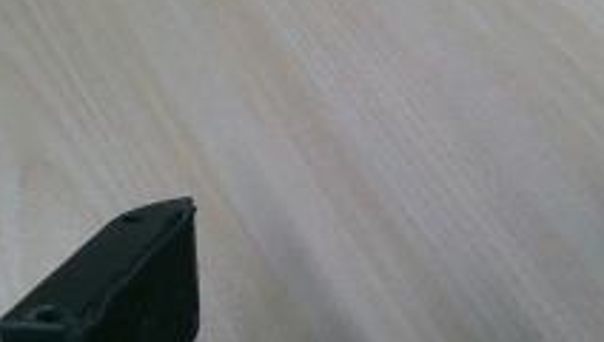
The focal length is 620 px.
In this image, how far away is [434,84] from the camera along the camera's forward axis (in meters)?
0.157

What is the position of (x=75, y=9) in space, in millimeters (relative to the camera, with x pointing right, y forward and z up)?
(-63, 182, 45)

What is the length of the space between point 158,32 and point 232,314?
83 millimetres

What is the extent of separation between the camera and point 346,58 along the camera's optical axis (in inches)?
6.44

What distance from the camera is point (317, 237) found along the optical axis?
141 mm

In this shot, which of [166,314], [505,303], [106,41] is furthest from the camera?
[106,41]

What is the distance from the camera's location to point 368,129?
153 millimetres

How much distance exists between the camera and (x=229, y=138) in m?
0.156

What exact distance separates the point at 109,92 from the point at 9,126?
0.085 ft

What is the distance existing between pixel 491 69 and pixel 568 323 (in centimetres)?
6.7

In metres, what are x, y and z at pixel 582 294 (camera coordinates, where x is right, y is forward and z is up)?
(0.061, 0.128, -0.027)

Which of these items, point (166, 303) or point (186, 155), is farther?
point (186, 155)

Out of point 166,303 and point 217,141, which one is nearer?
point 166,303

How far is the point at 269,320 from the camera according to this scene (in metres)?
0.133

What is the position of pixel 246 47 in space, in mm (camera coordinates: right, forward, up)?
(-14, 169, 33)

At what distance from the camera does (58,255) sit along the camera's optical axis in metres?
0.147

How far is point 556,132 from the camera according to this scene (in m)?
0.146

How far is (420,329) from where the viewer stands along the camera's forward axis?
0.421 feet

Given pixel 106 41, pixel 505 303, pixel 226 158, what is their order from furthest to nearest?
1. pixel 106 41
2. pixel 226 158
3. pixel 505 303

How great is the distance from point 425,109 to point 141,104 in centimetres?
7.3

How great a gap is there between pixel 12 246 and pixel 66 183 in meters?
0.018

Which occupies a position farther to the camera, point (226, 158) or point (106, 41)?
point (106, 41)
